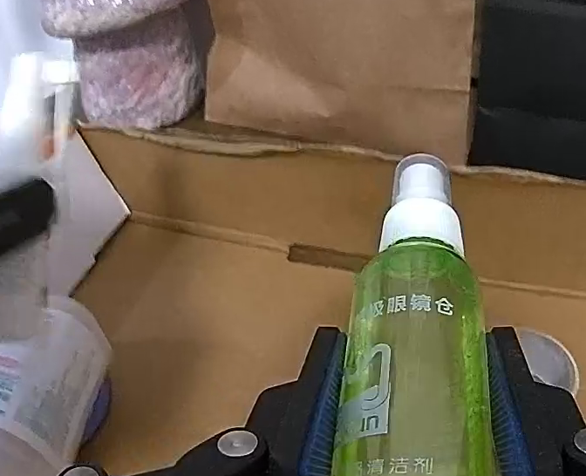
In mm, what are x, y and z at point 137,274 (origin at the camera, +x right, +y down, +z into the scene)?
(-87, 21, 290)

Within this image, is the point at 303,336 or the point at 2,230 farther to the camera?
the point at 303,336

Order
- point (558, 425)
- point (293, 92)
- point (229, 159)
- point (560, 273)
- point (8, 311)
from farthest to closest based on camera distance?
point (293, 92), point (229, 159), point (560, 273), point (8, 311), point (558, 425)

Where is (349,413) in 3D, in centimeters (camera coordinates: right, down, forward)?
(0.9, 3.2, 9.4)

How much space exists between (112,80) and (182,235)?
0.495 feet

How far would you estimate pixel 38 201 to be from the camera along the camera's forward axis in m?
0.156

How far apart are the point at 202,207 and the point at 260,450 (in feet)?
0.739

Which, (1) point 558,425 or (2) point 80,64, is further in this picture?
(2) point 80,64

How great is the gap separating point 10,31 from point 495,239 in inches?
23.88

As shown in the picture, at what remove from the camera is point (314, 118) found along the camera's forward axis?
0.348 m

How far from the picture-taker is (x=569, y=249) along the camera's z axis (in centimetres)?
21.7

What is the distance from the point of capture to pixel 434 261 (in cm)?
11.5

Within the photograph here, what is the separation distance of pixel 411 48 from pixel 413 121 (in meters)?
0.047

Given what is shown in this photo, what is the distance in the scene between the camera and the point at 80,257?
290mm

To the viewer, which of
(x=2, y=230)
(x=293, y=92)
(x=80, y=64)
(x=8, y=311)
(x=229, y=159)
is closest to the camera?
(x=2, y=230)

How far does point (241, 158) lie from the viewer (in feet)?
0.849

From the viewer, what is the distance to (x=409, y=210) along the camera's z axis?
0.138 meters

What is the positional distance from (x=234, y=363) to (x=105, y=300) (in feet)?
0.288

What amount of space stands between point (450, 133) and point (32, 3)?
48.7cm

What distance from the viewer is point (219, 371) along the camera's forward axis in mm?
237

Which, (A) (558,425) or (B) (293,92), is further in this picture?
(B) (293,92)

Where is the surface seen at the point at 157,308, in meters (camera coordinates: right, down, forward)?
(-0.071, 0.036, 0.270)

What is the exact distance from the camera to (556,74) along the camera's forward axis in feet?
0.757
